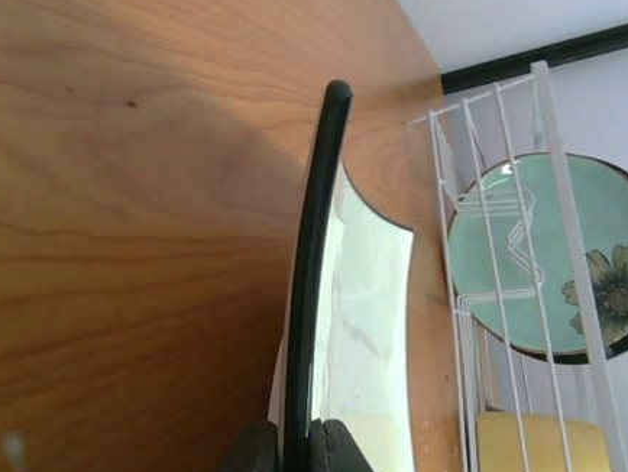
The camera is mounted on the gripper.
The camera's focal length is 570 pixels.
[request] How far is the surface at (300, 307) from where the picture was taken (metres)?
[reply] 0.090 m.
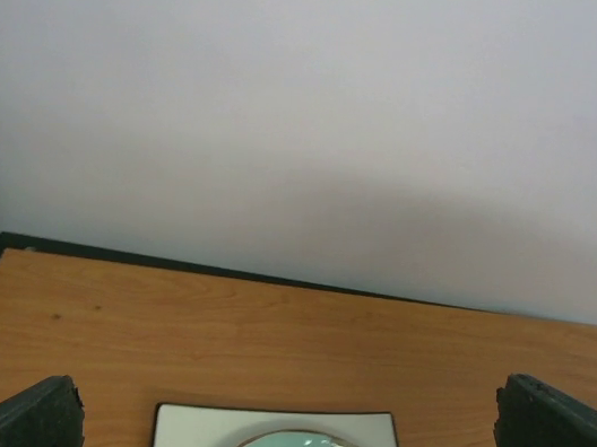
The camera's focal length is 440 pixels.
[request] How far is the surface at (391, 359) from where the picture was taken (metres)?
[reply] 0.487 m.
